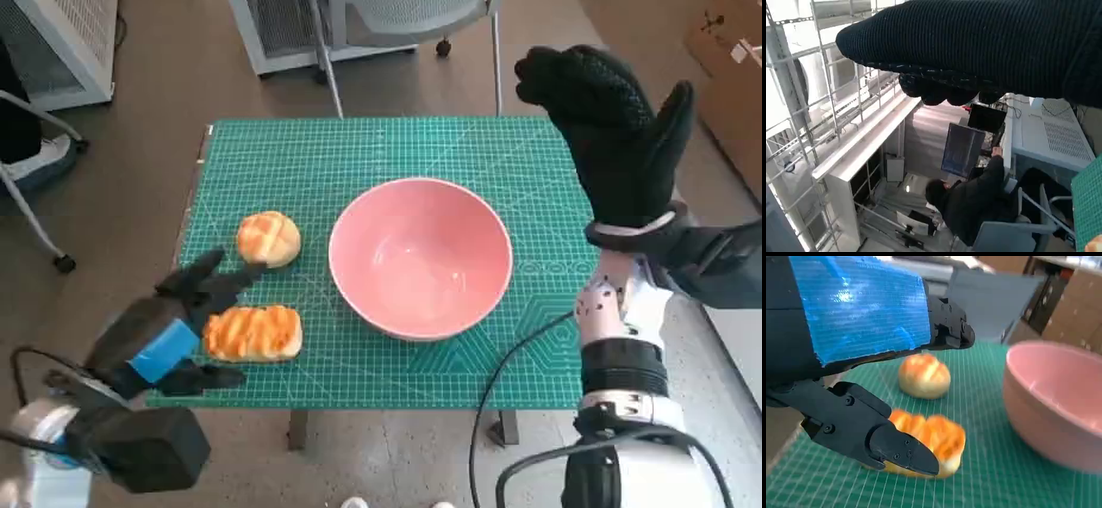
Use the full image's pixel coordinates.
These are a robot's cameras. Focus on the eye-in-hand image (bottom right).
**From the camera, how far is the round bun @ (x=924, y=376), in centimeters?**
28.2 cm

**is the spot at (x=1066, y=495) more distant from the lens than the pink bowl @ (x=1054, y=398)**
no

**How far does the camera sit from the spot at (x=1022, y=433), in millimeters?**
234 mm

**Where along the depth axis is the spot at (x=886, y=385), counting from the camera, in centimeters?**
30.4 cm

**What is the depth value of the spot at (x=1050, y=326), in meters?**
2.441 m

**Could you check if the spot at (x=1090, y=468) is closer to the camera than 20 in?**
yes

